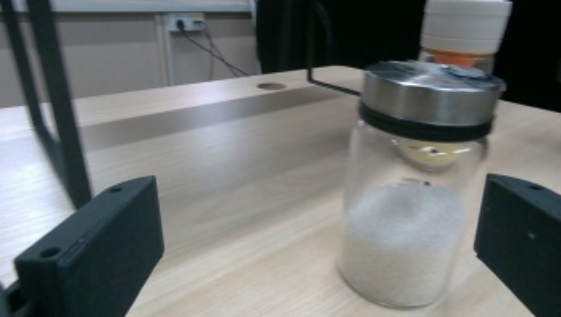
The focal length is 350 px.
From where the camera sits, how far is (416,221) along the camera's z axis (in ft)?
0.518

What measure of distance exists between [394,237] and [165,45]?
4.689ft

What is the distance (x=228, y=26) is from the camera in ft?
5.184

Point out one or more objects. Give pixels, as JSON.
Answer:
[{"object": "jar", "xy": [416, 187]}]

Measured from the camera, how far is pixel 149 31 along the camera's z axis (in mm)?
1361

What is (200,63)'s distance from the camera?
1537 mm

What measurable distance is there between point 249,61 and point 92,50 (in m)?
0.692

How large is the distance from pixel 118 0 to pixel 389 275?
1.391 meters

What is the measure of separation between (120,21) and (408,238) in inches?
55.05

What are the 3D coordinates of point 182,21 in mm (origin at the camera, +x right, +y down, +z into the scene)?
(-395, -555, 1434)

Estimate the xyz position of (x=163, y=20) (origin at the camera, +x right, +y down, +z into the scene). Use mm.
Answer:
(-454, -539, 1378)

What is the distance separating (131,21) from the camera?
1.309 m

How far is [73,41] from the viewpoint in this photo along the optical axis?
120.0 cm

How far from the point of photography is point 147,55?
138.0cm

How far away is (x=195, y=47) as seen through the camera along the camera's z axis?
150.1 centimetres
